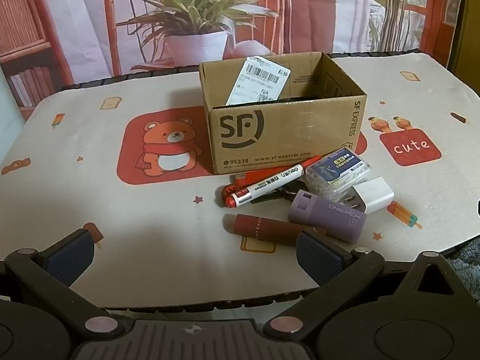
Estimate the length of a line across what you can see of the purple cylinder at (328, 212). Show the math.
True span ≈ 3.0 cm
Opposite edges: (323, 228), (332, 201)
Span in pixels = √((332 − 323)² + (228 − 201)²) = 28 px
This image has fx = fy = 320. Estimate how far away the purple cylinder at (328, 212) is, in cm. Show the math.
Distance = focal length × true span / span in pixels = 320 × 3.0 / 28 = 34.3 cm
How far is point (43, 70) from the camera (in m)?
0.70
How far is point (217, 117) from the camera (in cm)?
35.2
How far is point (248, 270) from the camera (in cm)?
31.1
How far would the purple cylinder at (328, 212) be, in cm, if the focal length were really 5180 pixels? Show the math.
Distance = focal length × true span / span in pixels = 5180 × 3.0 / 28 = 555.0 cm
